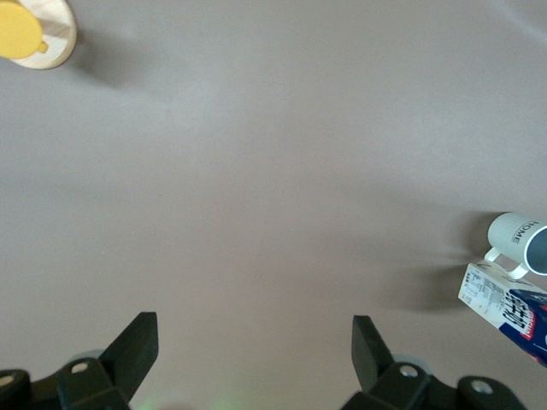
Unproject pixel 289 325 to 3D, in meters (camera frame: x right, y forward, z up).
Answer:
(0.025, 0.633, -0.223)

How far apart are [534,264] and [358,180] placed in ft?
1.030

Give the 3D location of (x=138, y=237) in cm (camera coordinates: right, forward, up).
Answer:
(-24.9, 59.5, -5.1)

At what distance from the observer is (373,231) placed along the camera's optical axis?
59.4 centimetres

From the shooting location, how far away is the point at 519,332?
1.542 ft

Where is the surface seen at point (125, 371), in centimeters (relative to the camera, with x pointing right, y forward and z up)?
(-5.5, 12.0, -6.0)

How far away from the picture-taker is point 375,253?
1.976ft

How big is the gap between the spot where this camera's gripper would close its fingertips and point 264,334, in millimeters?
506

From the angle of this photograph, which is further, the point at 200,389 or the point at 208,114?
the point at 200,389

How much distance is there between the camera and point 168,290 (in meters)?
0.618

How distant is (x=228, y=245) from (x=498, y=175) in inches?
19.31

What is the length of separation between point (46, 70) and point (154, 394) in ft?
2.062

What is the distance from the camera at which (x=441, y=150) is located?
0.563 meters

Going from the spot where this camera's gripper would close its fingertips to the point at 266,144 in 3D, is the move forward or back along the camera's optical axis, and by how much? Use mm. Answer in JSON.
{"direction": "forward", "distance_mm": 396}

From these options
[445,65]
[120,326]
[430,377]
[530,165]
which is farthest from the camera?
[120,326]

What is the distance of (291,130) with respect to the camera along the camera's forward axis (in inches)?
21.87

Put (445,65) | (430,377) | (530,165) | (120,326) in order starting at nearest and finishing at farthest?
(430,377) < (445,65) < (530,165) < (120,326)

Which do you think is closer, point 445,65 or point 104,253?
point 445,65

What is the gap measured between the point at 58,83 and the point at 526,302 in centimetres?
79.8

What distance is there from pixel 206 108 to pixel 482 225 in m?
0.527

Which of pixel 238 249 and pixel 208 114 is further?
pixel 238 249

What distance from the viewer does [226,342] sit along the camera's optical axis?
641mm

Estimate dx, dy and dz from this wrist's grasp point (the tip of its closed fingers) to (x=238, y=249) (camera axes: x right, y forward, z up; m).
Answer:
(-0.057, 0.436, -0.012)

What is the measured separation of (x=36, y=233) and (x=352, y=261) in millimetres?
576

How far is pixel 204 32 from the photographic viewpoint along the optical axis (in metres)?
0.522

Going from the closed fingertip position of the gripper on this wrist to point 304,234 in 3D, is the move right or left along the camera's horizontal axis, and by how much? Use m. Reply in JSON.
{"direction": "right", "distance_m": 0.061}

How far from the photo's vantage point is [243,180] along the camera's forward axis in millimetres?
573
